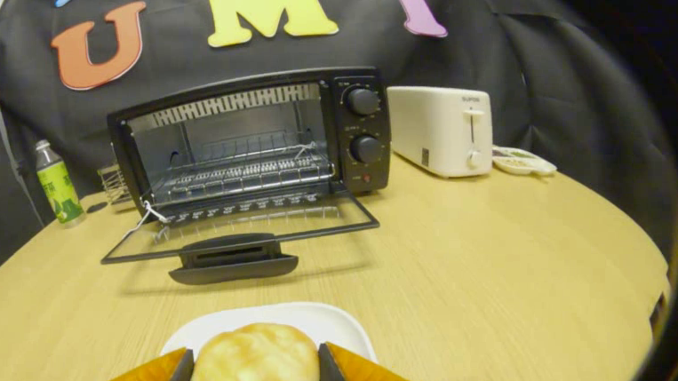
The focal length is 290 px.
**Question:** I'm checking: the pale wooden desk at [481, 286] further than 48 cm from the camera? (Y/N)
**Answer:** N.

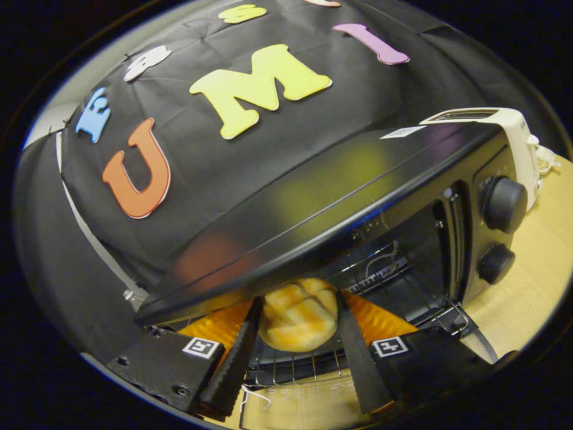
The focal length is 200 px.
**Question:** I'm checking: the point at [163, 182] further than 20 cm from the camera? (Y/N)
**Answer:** Y.

